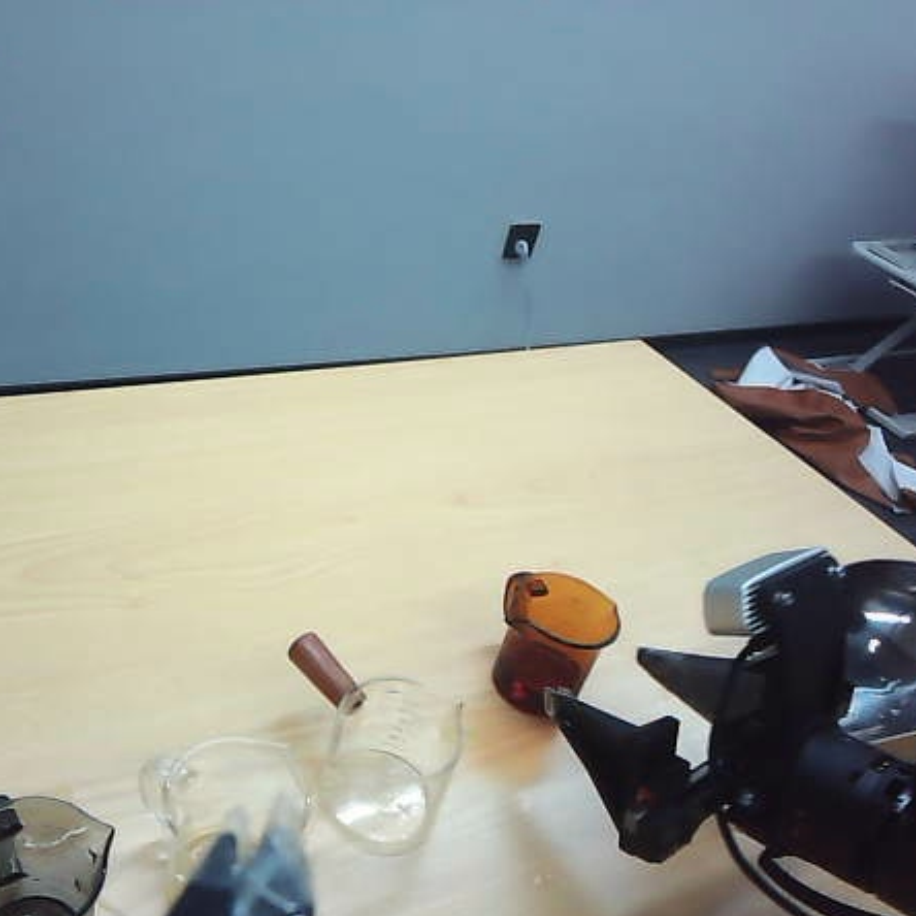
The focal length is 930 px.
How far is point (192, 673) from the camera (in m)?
0.509
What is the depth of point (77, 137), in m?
1.675
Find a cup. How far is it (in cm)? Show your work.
Position in the image: (395, 743)
Edge pixels: (330, 743), (446, 787)
Size in the image = sqrt((446 - 330)^2 + (787 - 743)^2) = 124 px
Real size ≈ 6.3 cm
Depth = focal length * real size / size in the image = 930 * 6.3 / 124 = 47.2 cm
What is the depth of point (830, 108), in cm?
246.0
